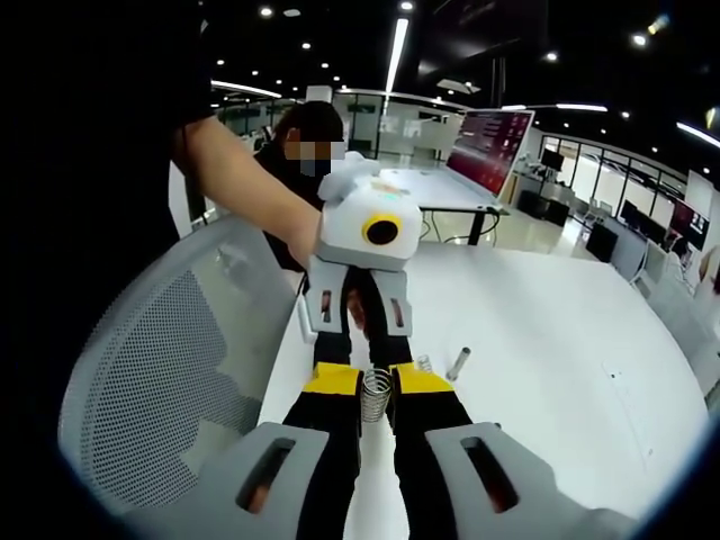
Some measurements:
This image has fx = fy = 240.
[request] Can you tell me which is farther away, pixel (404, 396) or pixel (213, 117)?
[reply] pixel (213, 117)
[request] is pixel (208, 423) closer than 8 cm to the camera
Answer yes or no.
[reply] No.
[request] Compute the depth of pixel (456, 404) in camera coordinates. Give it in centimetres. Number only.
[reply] 7.2
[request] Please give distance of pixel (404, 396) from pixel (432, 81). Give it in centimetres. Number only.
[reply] 584.7
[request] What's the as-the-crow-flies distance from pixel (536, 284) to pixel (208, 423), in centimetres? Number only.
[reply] 69.0
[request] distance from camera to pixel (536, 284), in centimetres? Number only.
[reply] 49.8
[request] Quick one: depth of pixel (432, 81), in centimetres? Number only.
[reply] 401.6
